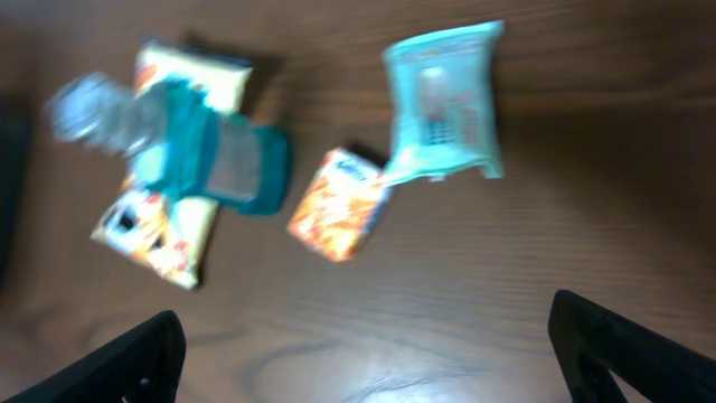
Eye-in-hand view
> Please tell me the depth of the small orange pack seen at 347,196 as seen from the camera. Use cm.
28 cm
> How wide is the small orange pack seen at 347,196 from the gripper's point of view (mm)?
57 mm
